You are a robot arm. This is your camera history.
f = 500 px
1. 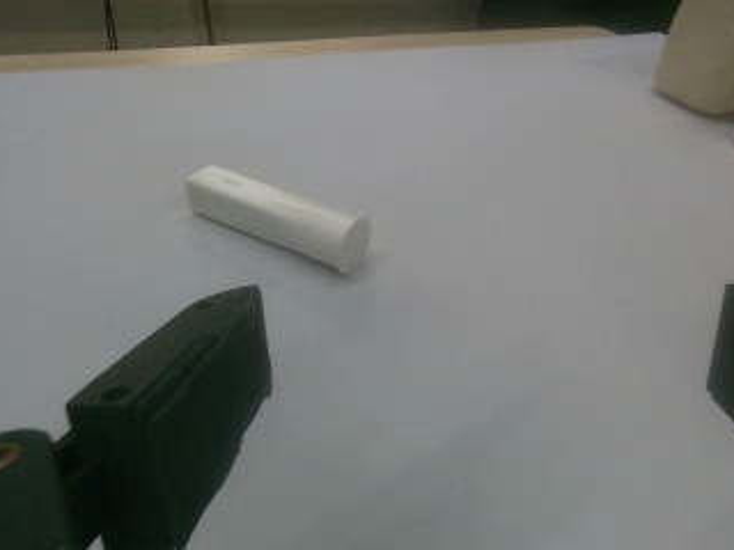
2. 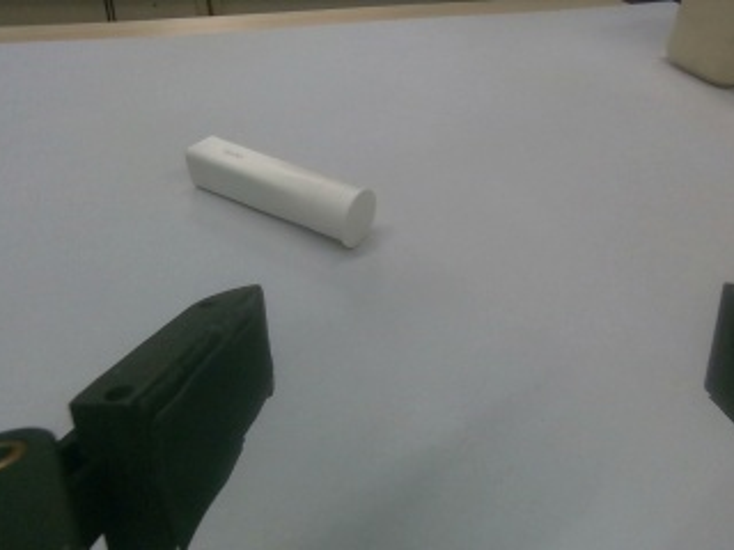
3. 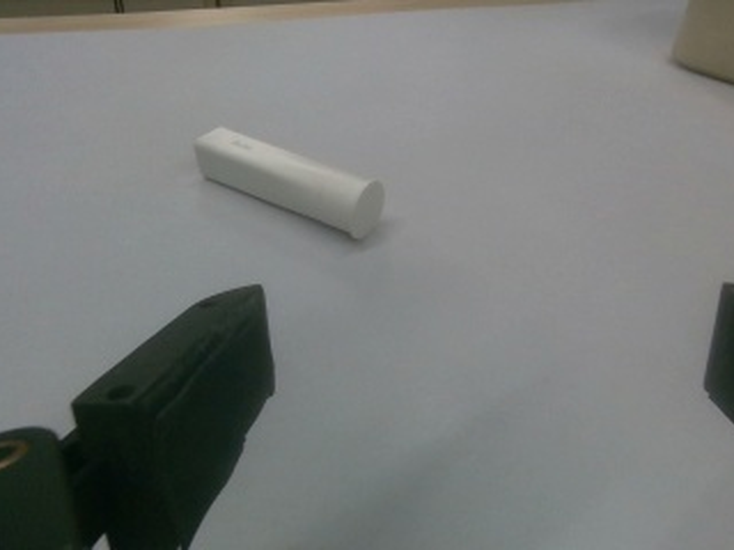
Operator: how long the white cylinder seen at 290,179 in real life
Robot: 9.1 centimetres
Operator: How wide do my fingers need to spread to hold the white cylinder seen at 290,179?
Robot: 2.3 centimetres
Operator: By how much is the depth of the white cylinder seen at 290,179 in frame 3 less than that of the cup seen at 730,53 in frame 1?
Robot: 19.1 centimetres
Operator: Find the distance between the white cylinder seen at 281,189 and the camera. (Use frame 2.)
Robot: 21.2 centimetres
